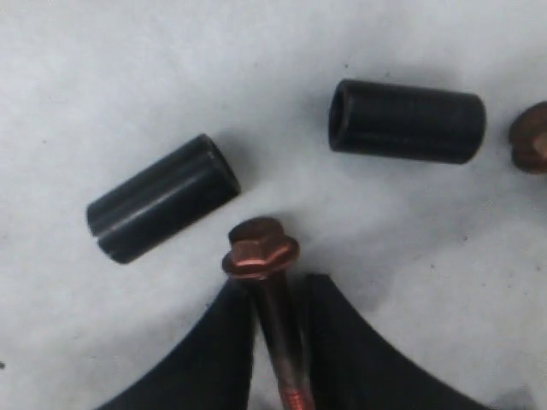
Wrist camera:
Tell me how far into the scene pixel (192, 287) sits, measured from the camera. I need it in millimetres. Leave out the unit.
121
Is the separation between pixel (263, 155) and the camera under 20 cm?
yes
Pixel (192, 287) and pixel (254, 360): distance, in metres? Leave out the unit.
0.029
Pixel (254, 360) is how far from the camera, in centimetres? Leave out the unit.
12.4
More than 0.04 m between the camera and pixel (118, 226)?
yes
